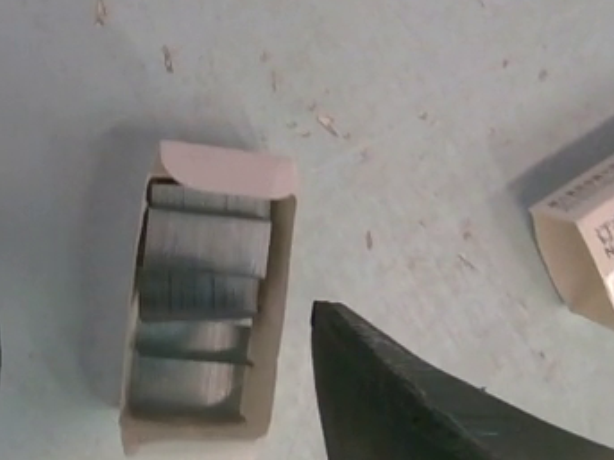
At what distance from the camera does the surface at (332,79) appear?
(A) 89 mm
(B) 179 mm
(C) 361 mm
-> (B)
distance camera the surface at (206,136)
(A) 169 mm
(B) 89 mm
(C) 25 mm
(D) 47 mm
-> (A)
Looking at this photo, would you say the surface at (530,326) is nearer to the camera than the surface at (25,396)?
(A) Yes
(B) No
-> (B)
